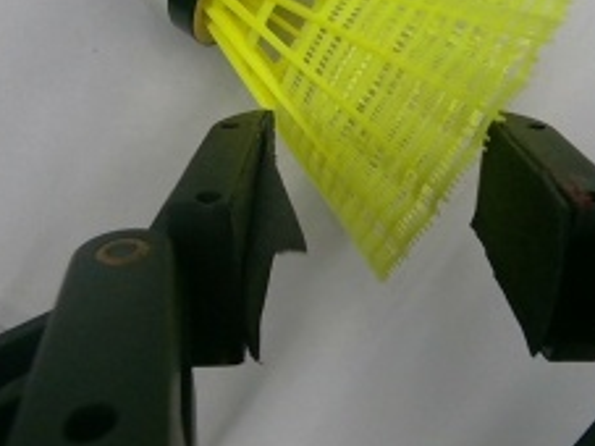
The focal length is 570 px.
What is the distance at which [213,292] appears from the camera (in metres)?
0.082

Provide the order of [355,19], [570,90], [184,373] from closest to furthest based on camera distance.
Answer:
[184,373] → [355,19] → [570,90]

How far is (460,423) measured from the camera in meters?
0.162

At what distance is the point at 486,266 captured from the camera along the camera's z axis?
0.482 feet

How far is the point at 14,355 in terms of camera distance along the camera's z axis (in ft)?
0.252

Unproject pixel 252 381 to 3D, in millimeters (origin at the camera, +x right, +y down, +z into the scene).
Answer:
(-12, 43, 158)

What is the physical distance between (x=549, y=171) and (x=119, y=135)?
0.320 feet

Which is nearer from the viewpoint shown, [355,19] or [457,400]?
[355,19]

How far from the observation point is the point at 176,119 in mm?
135

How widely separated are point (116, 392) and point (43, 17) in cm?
10.1

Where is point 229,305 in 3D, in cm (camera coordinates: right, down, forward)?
(-0.9, 1.2, 8.2)

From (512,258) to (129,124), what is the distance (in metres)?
0.091

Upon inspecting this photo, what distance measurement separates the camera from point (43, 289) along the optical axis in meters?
0.149

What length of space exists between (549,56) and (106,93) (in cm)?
10.5

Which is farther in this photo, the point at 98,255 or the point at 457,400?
the point at 457,400

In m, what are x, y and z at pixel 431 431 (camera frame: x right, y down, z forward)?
(0.039, 0.060, 0.163)

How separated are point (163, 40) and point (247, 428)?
0.105 metres

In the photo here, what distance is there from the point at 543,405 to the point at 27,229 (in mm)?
147

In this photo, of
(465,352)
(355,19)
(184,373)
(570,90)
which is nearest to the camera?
(184,373)

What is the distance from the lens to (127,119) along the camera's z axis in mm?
135

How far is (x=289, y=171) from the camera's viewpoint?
0.140 meters

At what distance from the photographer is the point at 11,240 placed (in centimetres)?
14.5
